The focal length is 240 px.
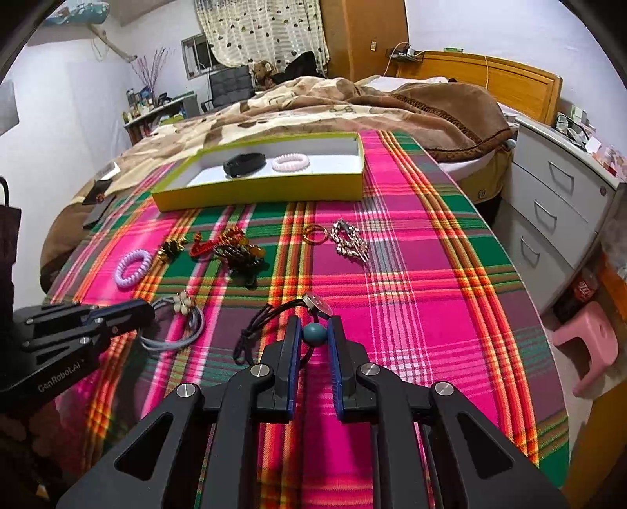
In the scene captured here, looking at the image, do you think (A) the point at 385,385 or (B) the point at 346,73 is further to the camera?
(B) the point at 346,73

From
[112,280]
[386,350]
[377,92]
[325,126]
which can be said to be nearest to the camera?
[386,350]

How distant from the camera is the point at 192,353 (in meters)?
0.14

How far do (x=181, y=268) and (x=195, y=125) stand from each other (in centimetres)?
125.5

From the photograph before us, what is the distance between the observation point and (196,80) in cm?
186.2

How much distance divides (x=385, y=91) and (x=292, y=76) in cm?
131.2

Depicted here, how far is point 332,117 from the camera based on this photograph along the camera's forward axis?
0.74m

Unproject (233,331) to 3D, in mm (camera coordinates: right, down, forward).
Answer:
(-53, 47, 154)

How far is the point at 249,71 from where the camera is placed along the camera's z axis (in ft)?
6.04

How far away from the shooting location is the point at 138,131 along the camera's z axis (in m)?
1.78

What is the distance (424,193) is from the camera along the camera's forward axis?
247 millimetres

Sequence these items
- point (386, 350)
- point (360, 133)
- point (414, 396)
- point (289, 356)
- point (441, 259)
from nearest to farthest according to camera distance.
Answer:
point (414, 396), point (289, 356), point (386, 350), point (441, 259), point (360, 133)

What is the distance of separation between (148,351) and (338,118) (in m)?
0.83

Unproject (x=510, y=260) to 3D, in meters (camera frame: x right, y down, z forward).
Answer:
(0.181, -0.002, 0.165)

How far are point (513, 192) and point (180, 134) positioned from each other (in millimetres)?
1375

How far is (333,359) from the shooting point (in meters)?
0.09

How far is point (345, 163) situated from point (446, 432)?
0.33m

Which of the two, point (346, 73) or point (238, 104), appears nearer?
point (238, 104)

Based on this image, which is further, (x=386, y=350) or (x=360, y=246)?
(x=360, y=246)

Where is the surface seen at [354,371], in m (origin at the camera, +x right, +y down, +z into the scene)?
(0.015, 0.039, 0.079)

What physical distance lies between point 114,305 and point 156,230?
15.3 cm

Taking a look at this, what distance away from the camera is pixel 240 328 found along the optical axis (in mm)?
155

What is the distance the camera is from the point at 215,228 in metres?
0.24
